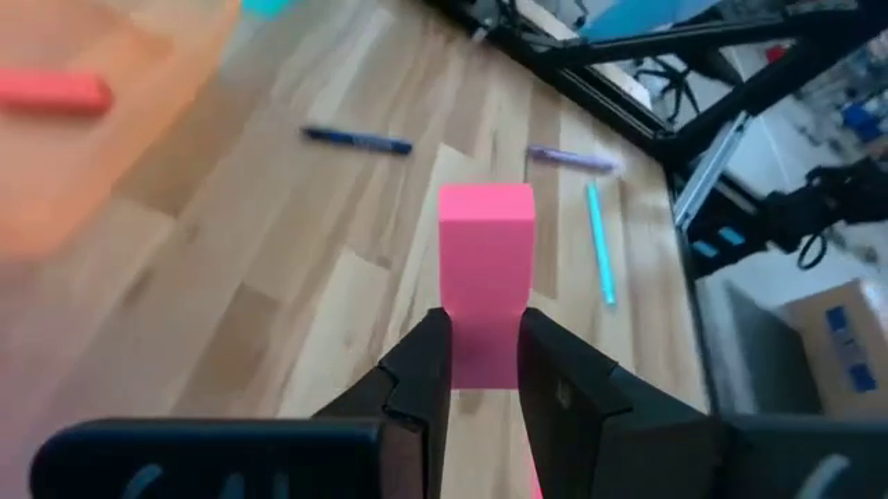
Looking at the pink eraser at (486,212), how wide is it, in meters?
around 0.020 m
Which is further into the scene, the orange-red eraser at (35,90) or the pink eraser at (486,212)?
the orange-red eraser
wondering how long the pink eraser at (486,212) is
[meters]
around 0.049 m
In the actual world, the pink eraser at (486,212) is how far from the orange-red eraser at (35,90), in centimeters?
around 26.3 cm
